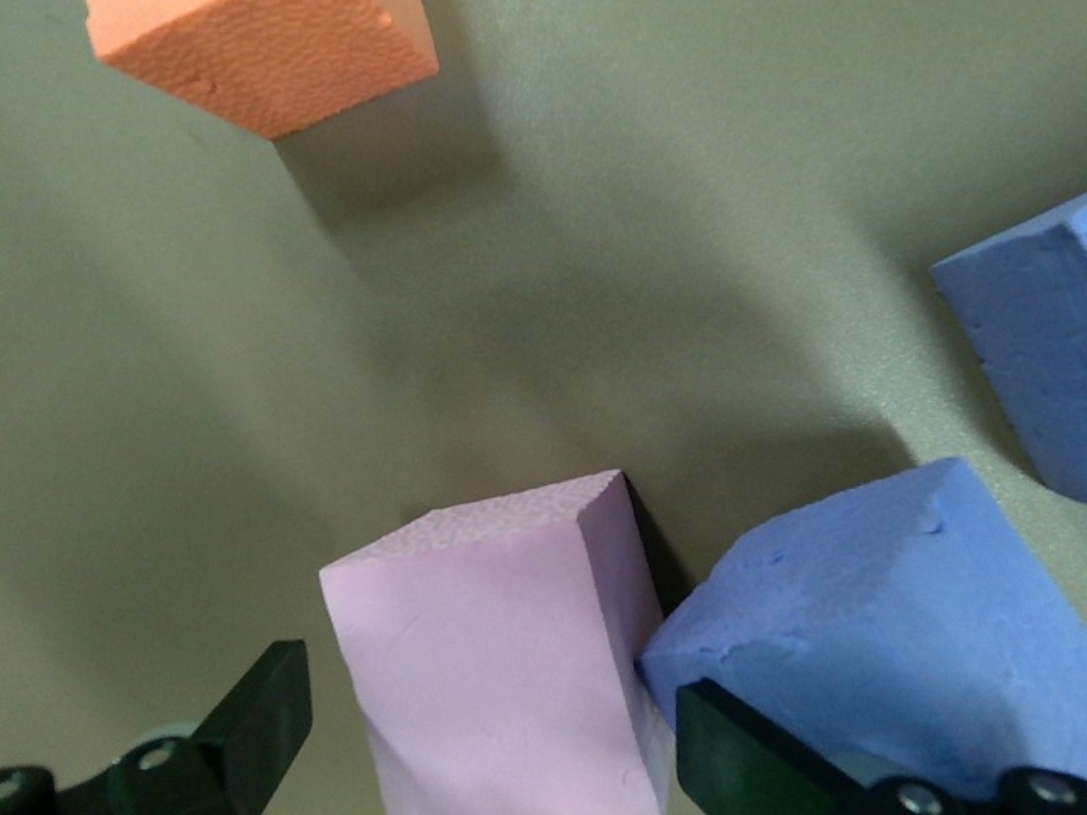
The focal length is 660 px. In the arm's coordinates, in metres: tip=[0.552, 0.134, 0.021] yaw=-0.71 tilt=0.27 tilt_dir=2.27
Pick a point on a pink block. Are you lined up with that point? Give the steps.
Pink block: at (510, 663)
Spot straight below the gripper: (504, 649)
Error right in the image ≈ 0.012 m
Error up in the image ≈ 0.013 m, ignoring height (the point only appears below the landing spot because of the viewpoint)
Image right, in the arm's axes = (cos(yaw), sin(yaw)) = (cos(-0.71), sin(-0.71)) = (0.758, -0.652)
Image up, in the arm's axes = (-sin(yaw), cos(yaw)) = (0.652, 0.758)
Move = error right * image right + error up * image up = 0.012 * (0.758, -0.652) + 0.013 * (0.652, 0.758) = (0.018, 0.002) m
Goal = tip + move = (0.552, 0.134) + (0.018, 0.002) = (0.570, 0.136) m
Length of the move = sqrt(0.018^2 + 0.002^2) = 0.018 m
Lined up (within 0.02 m)? 0.018 < 0.02, so yes
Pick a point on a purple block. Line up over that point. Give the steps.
Purple block: at (850, 612)
Spot straight below the gripper: (504, 649)
Error right in the image ≈ 0.071 m
Error up in the image ≈ 0.032 m
Image right, in the arm's axes = (cos(yaw), sin(yaw)) = (cos(-0.71), sin(-0.71)) = (0.758, -0.652)
Image up, in the arm's axes = (-sin(yaw), cos(yaw)) = (0.652, 0.758)
Move = error right * image right + error up * image up = 0.071 * (0.758, -0.652) + 0.032 * (0.652, 0.758) = (0.075, -0.022) m
Goal = tip + move = (0.552, 0.134) + (0.075, -0.022) = (0.627, 0.112) m
Length of the move = sqrt(0.075^2 + (-0.022)^2) = 0.078 m
Lined up to begin with (within 0.02 m)? 0.078 >= 0.02, so no
